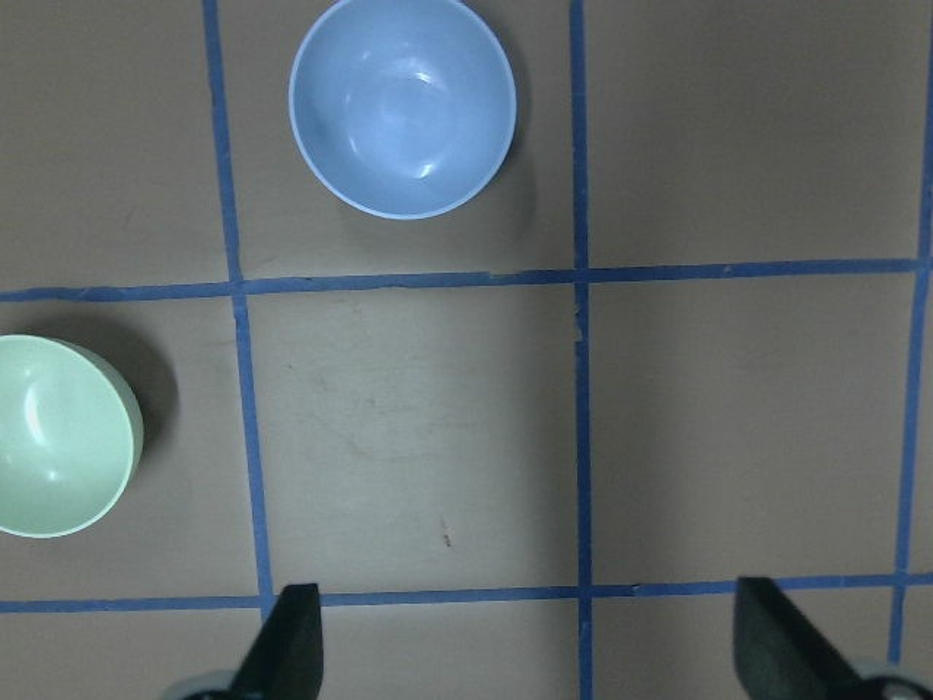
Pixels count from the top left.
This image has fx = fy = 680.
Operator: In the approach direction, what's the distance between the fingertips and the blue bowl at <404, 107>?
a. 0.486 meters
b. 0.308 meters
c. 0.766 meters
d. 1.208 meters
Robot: b
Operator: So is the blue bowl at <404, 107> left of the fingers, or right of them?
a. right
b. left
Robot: b
